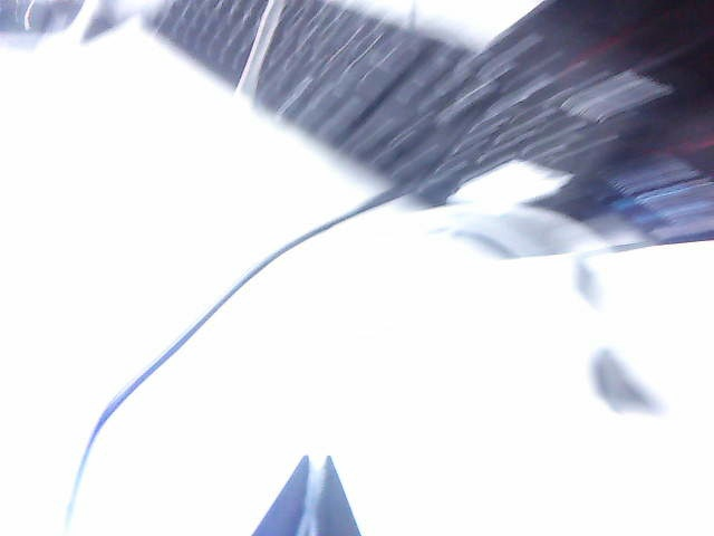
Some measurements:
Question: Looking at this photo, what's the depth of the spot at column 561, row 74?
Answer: It's roughly 0.336 m from the lens.

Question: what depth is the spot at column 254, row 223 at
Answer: Depth: 0.362 m.

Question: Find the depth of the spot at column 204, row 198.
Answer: Depth: 0.384 m.

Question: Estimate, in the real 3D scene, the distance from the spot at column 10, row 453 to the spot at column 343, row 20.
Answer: ~0.385 m

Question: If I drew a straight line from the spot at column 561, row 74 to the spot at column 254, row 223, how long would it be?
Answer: It's about 0.231 m.

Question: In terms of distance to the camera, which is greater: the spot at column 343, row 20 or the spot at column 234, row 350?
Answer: The spot at column 343, row 20 is more distant.

